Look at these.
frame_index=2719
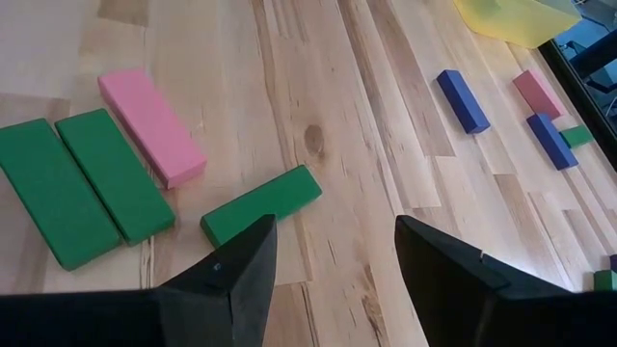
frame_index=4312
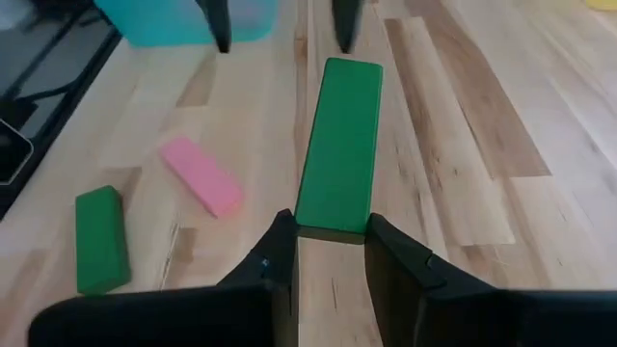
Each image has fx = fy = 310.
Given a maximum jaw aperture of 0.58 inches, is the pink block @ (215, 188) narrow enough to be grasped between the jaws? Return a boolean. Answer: False
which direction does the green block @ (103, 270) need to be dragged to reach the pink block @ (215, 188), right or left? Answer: Right.
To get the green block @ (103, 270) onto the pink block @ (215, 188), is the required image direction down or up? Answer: Up.
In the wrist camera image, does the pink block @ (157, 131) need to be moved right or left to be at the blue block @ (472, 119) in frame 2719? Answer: Right.
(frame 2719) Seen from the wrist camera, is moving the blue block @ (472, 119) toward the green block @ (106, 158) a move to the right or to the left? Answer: Left.
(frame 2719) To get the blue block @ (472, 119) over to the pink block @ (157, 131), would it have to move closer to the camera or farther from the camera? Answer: Closer.
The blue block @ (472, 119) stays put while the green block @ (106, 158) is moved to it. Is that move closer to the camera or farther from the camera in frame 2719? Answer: Farther.
